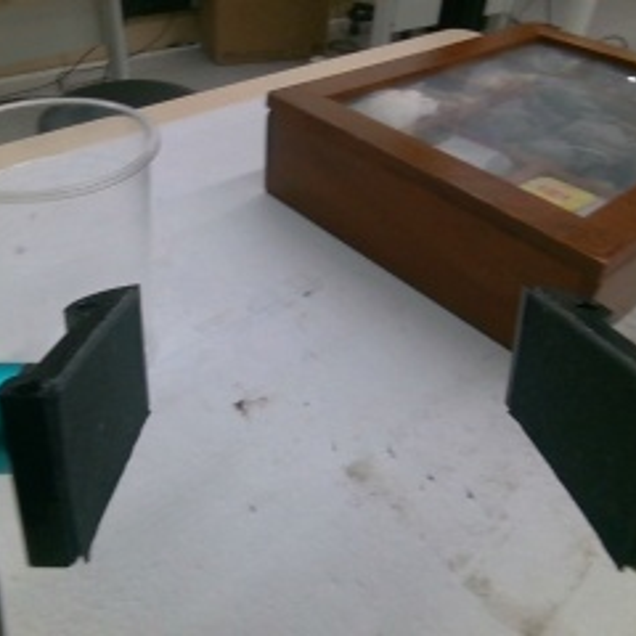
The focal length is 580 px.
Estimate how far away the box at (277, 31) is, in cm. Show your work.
True span ~ 54.5 cm
Opposite edges: (202, 31), (327, 31)
Span in pixels = 327 - 202 = 125 px
Distance = focal length * true span / span in pixels = 580 * 54.5 / 125 = 252.9 cm
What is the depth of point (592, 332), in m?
0.086
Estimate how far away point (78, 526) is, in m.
0.078
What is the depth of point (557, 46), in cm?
42.1
